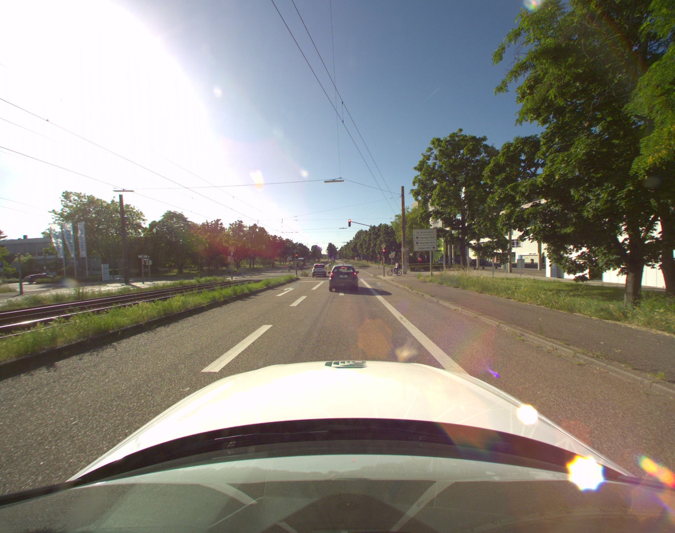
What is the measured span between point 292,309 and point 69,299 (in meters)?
11.8

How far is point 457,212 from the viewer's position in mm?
21534

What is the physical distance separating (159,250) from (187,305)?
1890 inches

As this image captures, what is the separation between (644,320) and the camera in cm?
563

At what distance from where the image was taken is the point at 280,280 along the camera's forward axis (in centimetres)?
1961

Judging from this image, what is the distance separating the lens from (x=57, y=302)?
37.0 ft

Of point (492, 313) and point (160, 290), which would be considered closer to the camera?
point (492, 313)

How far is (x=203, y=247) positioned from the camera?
5356 cm

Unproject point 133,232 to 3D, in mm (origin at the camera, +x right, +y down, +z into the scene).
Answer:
(-45317, -6936, 54765)

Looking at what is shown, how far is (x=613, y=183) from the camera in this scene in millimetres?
6365

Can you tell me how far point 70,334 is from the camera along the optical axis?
484 centimetres

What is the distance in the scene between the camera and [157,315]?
683cm

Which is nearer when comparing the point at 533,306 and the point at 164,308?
the point at 164,308

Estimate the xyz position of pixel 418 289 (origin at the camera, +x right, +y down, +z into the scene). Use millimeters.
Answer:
(4086, 1262, 13454)

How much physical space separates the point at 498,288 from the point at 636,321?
5.34 metres

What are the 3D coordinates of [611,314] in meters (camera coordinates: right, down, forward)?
(6.71, 1.21, 6.31)

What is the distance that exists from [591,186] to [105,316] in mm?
12457

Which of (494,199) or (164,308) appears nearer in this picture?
(164,308)

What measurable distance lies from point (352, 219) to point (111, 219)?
50328 mm

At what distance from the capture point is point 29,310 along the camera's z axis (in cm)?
951

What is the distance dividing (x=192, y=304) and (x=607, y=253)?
14767mm

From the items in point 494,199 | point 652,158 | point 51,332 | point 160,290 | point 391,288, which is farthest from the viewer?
point 160,290

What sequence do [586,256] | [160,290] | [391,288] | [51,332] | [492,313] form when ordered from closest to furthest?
[51,332] → [492,313] → [586,256] → [391,288] → [160,290]
